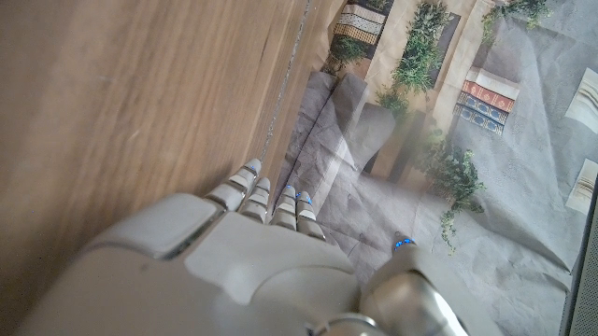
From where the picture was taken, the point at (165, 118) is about 3.9 inches away.
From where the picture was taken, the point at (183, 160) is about 4.8 inches away.
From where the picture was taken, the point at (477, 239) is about 22.3 inches away.
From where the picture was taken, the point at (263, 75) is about 8.5 inches away.
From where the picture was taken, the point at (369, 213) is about 21.9 inches away.
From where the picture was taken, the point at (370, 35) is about 22.3 inches away.
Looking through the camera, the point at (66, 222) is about 2.7 inches away.
